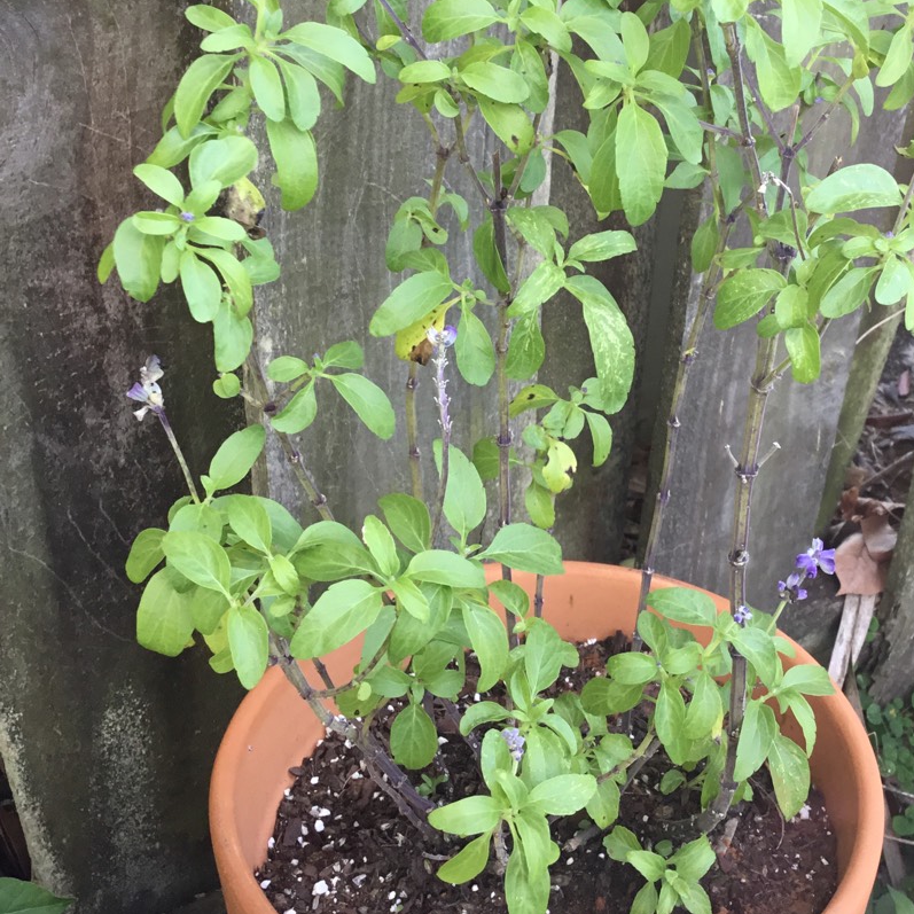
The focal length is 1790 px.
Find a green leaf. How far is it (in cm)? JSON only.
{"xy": [606, 341], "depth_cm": 70.0}
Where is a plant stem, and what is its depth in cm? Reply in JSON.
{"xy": [361, 745], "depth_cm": 78.2}
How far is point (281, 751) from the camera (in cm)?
85.6
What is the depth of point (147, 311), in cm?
83.1
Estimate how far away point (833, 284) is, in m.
0.68
